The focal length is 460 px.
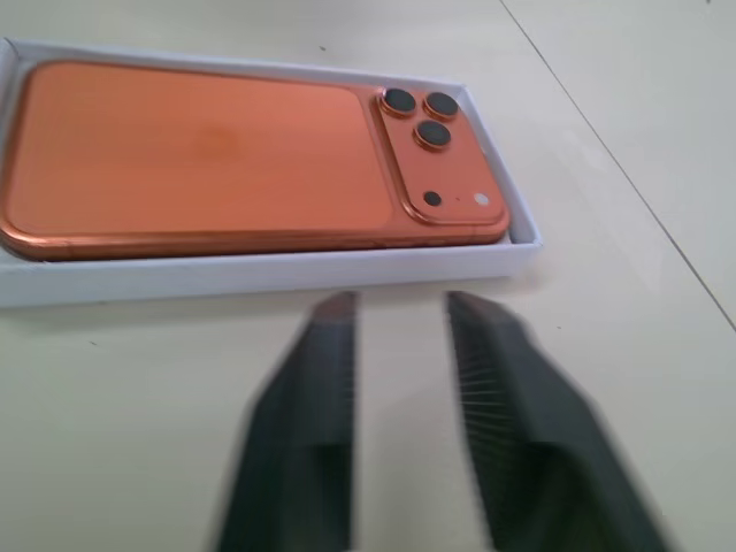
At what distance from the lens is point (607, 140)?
252mm

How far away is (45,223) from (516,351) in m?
0.123

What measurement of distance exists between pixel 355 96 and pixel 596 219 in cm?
12.5

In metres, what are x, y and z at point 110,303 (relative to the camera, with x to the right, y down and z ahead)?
(-0.074, 0.008, 0.134)

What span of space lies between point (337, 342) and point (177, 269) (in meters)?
0.074

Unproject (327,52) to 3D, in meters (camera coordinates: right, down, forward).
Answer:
(-0.018, -0.116, 0.234)

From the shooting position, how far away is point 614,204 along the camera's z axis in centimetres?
22.3

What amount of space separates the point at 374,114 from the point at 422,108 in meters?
0.023

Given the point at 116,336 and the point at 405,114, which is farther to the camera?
the point at 405,114

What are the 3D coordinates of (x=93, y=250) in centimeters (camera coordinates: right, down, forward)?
(-7.3, -0.7, 12.2)

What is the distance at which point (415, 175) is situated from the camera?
168mm

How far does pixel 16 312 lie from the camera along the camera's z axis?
126mm

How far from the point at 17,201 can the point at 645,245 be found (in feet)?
0.801

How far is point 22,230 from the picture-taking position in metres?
0.118

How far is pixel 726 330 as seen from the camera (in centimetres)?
19.4

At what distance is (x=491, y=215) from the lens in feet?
0.548

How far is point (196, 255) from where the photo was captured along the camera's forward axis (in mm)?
132

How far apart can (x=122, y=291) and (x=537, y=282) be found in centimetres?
14.9

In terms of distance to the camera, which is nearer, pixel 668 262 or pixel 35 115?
pixel 35 115

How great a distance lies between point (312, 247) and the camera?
144mm

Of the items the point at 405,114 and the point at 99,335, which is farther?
the point at 405,114
